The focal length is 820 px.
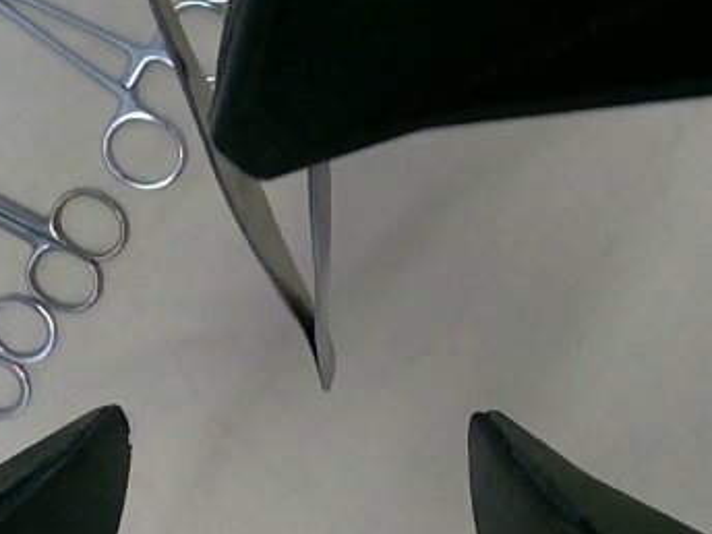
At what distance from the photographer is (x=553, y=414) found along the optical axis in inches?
12.72

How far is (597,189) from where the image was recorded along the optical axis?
0.310 metres

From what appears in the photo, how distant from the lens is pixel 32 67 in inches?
11.78

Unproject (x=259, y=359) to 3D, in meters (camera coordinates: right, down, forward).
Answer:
(-0.038, 0.036, 0.316)

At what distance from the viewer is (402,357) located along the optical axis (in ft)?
1.043

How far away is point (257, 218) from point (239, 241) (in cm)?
1.1

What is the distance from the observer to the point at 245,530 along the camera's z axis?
326mm

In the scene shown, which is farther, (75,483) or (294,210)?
(294,210)

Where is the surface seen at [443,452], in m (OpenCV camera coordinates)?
(0.035, 0.075, 0.324)

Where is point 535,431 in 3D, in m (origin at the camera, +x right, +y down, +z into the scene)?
(0.072, 0.066, 0.324)

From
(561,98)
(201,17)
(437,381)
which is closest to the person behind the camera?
(561,98)

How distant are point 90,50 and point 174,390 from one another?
131 mm

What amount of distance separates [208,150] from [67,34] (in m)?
0.066

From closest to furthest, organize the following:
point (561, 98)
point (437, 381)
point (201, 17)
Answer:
1. point (561, 98)
2. point (201, 17)
3. point (437, 381)

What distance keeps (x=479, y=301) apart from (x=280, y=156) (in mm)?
212

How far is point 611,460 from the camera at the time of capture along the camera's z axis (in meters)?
0.327

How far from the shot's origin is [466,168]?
0.308 metres

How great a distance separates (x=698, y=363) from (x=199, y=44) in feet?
0.742

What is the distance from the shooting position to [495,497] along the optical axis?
0.406 ft

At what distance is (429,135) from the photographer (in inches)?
12.02

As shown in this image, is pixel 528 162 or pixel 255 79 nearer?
pixel 255 79

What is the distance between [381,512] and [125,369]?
0.118m
